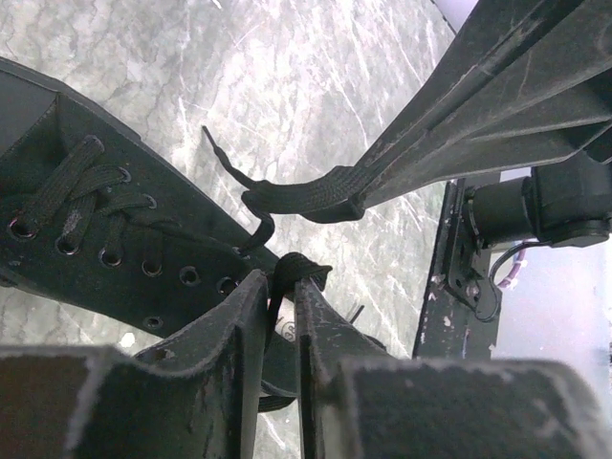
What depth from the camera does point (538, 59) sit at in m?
0.100

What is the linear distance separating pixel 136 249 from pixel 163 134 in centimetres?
9.6

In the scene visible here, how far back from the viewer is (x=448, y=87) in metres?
0.115

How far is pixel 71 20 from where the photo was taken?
216 millimetres

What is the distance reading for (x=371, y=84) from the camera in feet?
1.257

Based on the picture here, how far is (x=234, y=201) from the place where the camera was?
26.4cm

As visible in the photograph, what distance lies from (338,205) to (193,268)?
0.252ft

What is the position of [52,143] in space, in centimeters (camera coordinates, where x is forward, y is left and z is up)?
(15.9, 10.0, 3.4)

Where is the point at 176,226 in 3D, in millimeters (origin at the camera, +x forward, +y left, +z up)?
(177, 56, 1)

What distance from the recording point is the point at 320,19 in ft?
1.158

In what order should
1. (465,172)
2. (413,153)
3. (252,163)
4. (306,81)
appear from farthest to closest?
(306,81)
(252,163)
(465,172)
(413,153)

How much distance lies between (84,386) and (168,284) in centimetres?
14.6

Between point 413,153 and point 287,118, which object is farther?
point 287,118

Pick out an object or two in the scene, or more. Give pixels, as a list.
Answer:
- black lace (299, 270)

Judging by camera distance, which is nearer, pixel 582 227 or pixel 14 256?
pixel 14 256

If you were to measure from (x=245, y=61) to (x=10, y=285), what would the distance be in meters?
0.204

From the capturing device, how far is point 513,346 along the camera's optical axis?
0.468m

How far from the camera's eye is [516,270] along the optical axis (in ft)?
1.631
